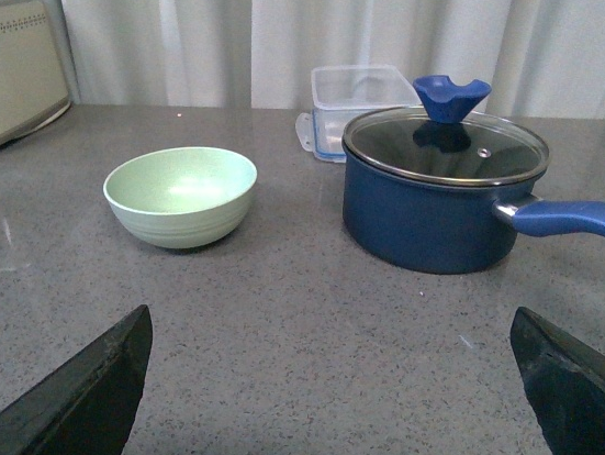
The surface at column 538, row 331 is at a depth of 9 cm.
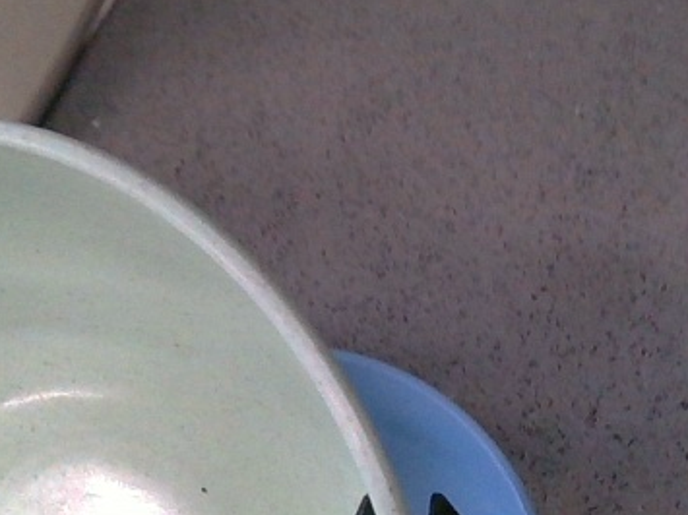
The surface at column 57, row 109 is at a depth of 35 cm.
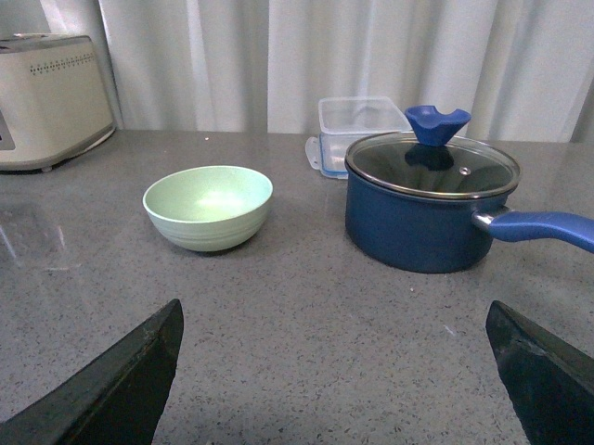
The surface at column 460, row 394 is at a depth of 25 cm.
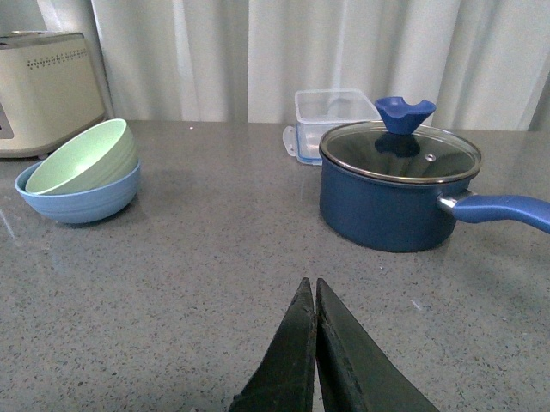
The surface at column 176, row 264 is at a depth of 34 cm.
